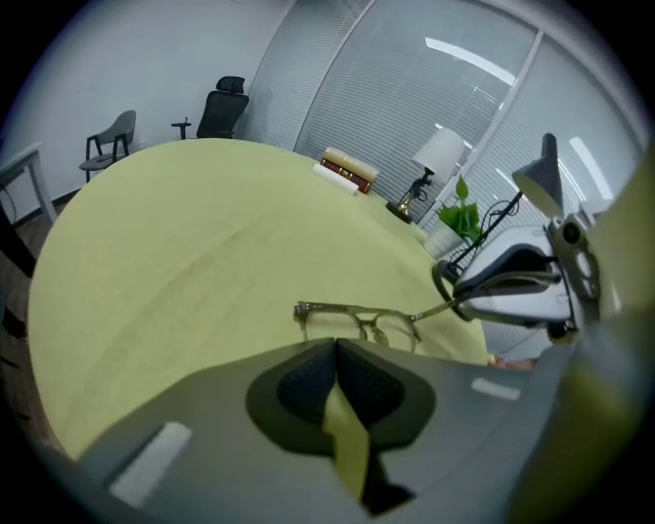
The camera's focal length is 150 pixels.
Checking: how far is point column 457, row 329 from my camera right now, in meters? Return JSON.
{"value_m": 0.221}
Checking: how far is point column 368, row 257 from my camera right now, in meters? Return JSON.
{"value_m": 0.240}
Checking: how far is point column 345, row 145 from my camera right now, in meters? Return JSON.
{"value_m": 0.852}
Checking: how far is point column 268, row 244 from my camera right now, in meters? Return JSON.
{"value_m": 0.166}
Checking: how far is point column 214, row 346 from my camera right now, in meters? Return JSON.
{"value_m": 0.080}
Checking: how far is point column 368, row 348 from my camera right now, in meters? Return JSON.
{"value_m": 0.083}
